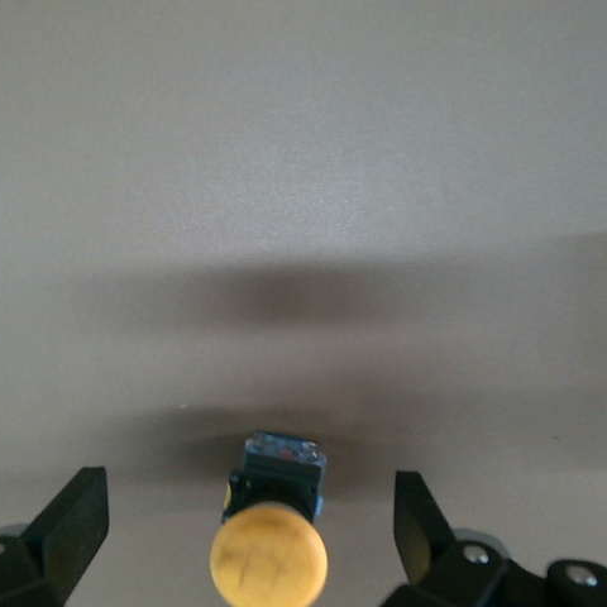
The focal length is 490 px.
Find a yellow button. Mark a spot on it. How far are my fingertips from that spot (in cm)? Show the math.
Where the fingertips would meet: at (255, 483), depth ≈ 16.4 cm
Yellow button: at (268, 553), depth ≈ 15.7 cm
Forward = object depth - fingertip depth = 15.7 - 16.4 = -0.7 cm
Right of the fingertips ≈ 0.5 cm
Down from the fingertips ≈ 2.0 cm
Distance = √(forward² + right² + down²) = √((-0.7)² + 0.5² + 2.0²) = 2.2 cm
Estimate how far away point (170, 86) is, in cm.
21.7
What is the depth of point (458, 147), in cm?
21.5
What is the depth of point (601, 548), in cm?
23.3
